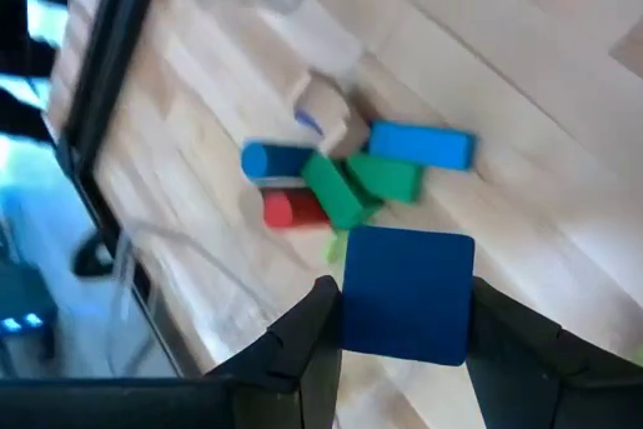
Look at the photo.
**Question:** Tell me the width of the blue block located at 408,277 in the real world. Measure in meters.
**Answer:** 0.03

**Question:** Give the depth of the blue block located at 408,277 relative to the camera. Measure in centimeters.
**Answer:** 10

